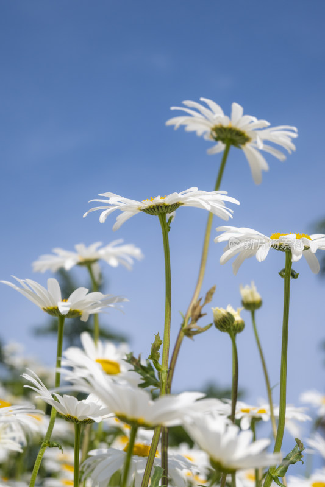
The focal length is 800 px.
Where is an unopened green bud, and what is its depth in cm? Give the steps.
Position in the image: (238, 319)
Edges: (229, 304), (240, 332)
Apparent size = √((240 − 229)² + (332 − 304)²) = 30 px
True size ≈ 1.4 cm
Depth = focal length × true size ÷ apparent size = 800 × 1.4 ÷ 30 = 37.3 cm
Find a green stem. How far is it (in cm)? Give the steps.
Position in the image: (200, 270)
Edges: (169, 391), (230, 144)
Apparent size = √((230 − 169)² + (391 − 144)²) = 254 px
True size ≈ 13.2 cm
Depth = focal length × true size ÷ apparent size = 800 × 13.2 ÷ 254 = 41.6 cm
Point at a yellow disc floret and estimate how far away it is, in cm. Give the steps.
Position in the image: (290, 233)
Edges: (271, 235), (310, 237)
Apparent size = √((310 − 271)² + (237 − 235)²) = 39 px
True size ≈ 1.7 cm
Depth = focal length × true size ÷ apparent size = 800 × 1.7 ÷ 39 = 34.9 cm
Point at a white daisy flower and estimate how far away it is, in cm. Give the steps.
Position in the image: (165, 204)
Edges: (85, 213), (237, 201)
Apparent size = √((237 − 85)² + (213 − 201)²) = 152 px
True size ≈ 6.4 cm
Depth = focal length × true size ÷ apparent size = 800 × 6.4 ÷ 152 = 33.7 cm
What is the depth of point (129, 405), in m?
0.233
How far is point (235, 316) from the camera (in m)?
0.381
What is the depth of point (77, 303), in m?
0.341
